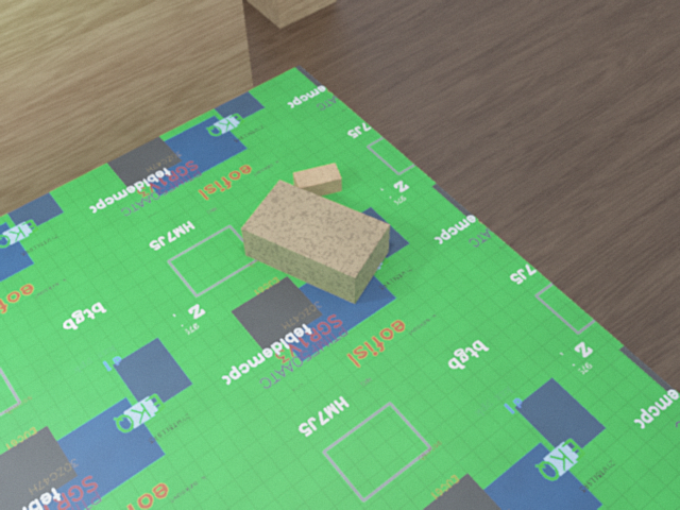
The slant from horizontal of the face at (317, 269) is 90°.
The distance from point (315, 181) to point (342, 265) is 176 mm.
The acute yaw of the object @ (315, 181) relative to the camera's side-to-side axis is 18°.
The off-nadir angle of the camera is 37°.
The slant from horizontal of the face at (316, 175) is 0°.
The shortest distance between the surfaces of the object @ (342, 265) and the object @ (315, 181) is 22 mm.
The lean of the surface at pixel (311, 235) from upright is 90°.
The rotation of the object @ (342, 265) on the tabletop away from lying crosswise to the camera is 29°.
